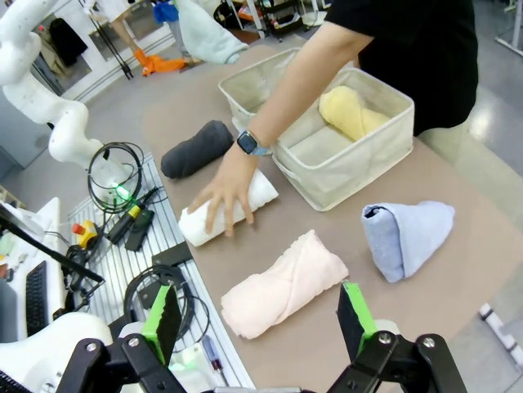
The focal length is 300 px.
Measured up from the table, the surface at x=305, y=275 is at 76 mm.
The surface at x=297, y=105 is 200 mm above the table.
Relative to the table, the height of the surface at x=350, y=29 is 308 mm.
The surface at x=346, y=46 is 279 mm above the table.
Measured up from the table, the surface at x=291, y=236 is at 0 mm.
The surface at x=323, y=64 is 255 mm above the table.
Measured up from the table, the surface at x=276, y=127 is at 176 mm.
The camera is 537 mm above the table.
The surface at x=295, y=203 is 0 mm above the table.
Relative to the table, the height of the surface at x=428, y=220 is 99 mm.
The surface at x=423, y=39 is 229 mm above the table.
